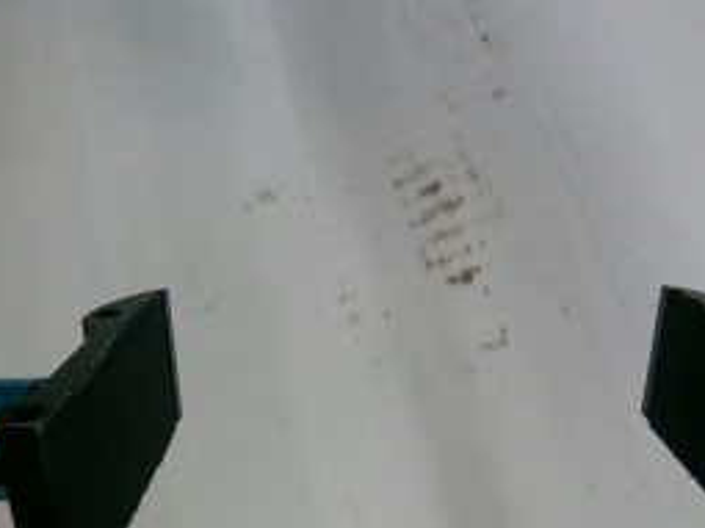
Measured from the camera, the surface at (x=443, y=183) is 0.289 meters away.
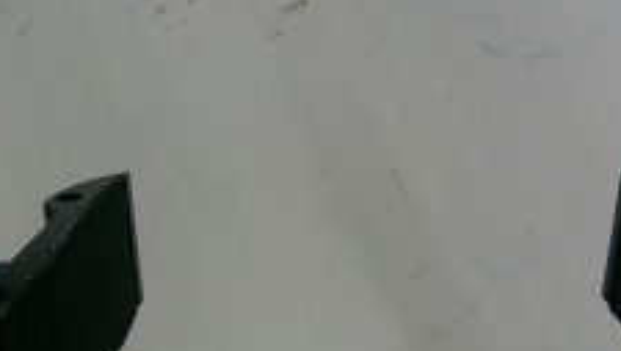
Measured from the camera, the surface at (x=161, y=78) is 0.279 meters away.
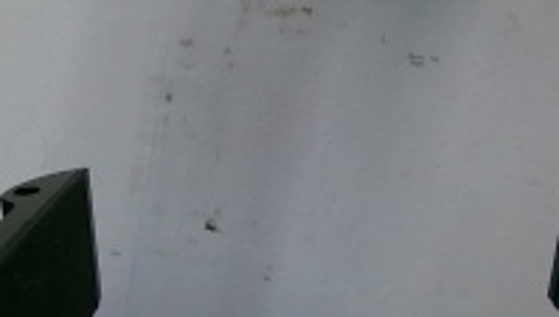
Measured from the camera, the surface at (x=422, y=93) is 0.330 meters away.
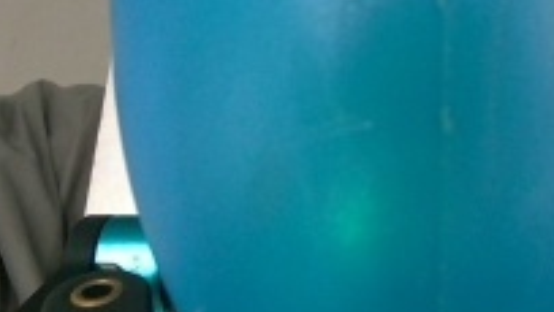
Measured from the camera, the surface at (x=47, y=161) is 0.392 meters away.
